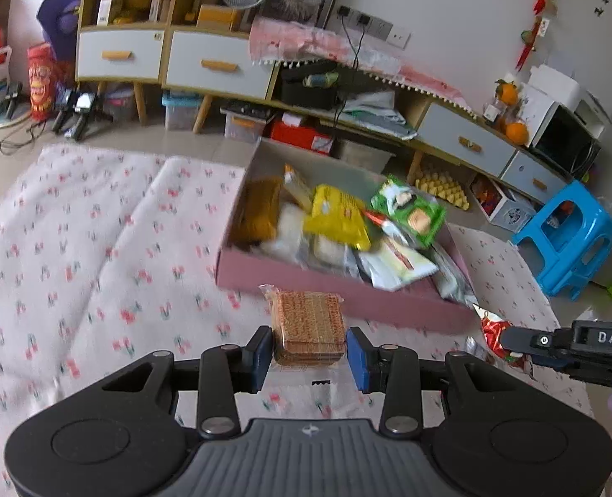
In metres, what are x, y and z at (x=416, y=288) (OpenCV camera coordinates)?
(0.105, 0.038, 0.283)

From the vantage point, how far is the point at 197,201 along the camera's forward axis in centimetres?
31.9

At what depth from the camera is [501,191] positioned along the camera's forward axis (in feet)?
4.056

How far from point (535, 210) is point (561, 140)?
15.97 inches

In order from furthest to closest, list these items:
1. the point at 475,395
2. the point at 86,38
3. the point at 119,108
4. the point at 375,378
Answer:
the point at 119,108
the point at 86,38
the point at 375,378
the point at 475,395

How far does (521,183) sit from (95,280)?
1550 mm

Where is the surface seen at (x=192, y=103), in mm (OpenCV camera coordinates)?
(-409, -527, 990)

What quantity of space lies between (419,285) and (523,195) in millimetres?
1389

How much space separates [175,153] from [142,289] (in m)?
0.870

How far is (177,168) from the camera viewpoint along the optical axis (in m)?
0.349

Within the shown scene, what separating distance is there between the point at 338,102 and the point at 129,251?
0.958 meters

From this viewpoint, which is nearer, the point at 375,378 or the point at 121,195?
the point at 375,378

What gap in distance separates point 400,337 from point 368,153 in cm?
99.4

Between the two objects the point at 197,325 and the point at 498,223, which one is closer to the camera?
the point at 197,325

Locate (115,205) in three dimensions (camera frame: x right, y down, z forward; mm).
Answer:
(-199, -47, 281)

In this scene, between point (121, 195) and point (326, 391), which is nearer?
point (326, 391)

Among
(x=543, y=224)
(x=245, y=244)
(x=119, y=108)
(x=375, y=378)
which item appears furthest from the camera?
(x=543, y=224)

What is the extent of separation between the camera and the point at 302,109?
99.3 centimetres

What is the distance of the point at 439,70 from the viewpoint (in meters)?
1.109

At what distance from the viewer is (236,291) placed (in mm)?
252

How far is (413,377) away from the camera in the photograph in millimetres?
79

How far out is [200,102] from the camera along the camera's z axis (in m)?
0.993

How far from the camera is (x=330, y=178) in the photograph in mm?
391
